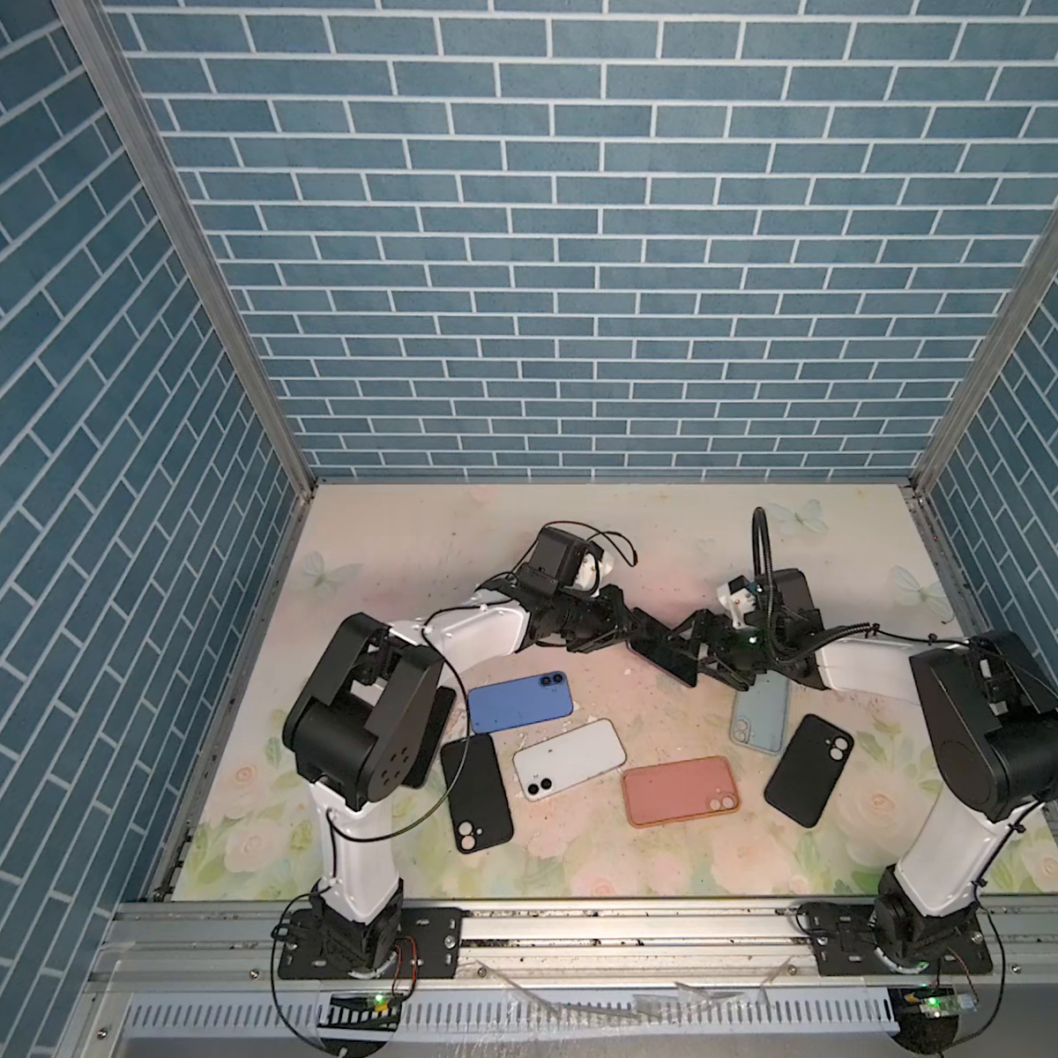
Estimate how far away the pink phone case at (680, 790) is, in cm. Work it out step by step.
Opposite edges: (623, 797), (737, 783)
Physical size ≈ 15.5 cm
Size in the image = √((737 - 623)² + (797 - 783)²) = 115 px
Focal length ≈ 650 px
Distance from the camera = focal length · physical size / size in the image = 650 · 15.5 / 115 = 87.6 cm
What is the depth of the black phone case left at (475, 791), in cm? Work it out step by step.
Opposite edges: (462, 736), (488, 846)
Physical size ≈ 15.0 cm
Size in the image = √((488 - 462)² + (846 - 736)²) = 113 px
Distance from the camera = focal length · physical size / size in the image = 650 · 15.0 / 113 = 86.3 cm
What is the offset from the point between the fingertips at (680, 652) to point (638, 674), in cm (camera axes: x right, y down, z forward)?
-6.0, 3.5, 2.0
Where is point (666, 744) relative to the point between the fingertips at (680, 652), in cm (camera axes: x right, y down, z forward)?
-2.6, 11.9, -5.3
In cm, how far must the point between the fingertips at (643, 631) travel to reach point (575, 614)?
14.5
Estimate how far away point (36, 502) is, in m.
0.656
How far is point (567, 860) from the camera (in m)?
0.813
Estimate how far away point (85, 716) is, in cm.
72.1
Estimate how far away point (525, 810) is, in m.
0.855
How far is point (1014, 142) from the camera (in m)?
0.826
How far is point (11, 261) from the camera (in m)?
0.626
